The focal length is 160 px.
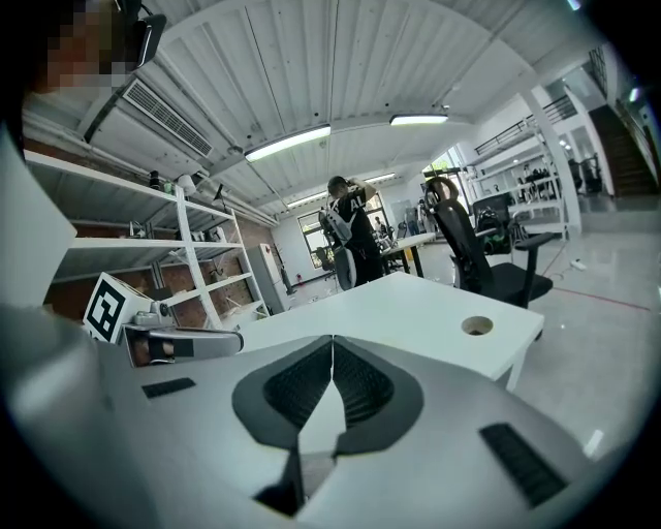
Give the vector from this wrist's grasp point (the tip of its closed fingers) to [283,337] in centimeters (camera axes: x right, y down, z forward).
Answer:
(-14.4, 18.0, 33.8)

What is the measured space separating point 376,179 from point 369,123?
7.661 feet

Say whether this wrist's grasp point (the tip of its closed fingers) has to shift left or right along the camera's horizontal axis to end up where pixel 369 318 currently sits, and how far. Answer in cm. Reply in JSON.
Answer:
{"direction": "right", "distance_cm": 10.7}

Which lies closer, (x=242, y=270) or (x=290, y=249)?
(x=242, y=270)

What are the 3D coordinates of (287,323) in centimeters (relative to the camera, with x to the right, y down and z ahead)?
(-16.6, 22.9, 54.5)

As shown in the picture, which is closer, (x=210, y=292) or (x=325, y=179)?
(x=210, y=292)

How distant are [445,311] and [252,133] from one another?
2727 mm

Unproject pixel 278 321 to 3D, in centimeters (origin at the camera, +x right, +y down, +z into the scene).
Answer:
(-21.8, 24.1, 58.8)

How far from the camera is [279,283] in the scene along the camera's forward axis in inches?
123.28

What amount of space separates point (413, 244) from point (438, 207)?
0.964m

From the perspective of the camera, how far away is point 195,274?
1.046 metres

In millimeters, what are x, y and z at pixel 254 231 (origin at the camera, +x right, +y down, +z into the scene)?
(-2270, -884, 4231)

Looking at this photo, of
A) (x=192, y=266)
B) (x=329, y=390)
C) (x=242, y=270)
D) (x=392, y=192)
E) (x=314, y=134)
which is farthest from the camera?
(x=392, y=192)

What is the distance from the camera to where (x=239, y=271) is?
2.796m

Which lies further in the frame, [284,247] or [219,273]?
[284,247]

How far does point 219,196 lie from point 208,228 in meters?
0.489

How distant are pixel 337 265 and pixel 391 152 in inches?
137.36

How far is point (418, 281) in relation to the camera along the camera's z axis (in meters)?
0.507

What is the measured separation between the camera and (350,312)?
0.479 m

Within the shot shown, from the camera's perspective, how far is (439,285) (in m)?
0.413

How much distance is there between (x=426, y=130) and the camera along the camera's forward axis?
242.1cm

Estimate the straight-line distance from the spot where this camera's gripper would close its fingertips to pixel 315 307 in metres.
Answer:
0.549

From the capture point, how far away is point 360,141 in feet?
8.480

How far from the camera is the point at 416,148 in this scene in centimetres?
317.9

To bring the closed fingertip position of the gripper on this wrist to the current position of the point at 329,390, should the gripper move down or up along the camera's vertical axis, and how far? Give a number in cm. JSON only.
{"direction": "down", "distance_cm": 15.2}

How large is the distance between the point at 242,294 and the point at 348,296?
8.813 feet

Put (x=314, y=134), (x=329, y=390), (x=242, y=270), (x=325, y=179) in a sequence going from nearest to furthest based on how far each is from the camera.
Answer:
(x=329, y=390), (x=314, y=134), (x=242, y=270), (x=325, y=179)
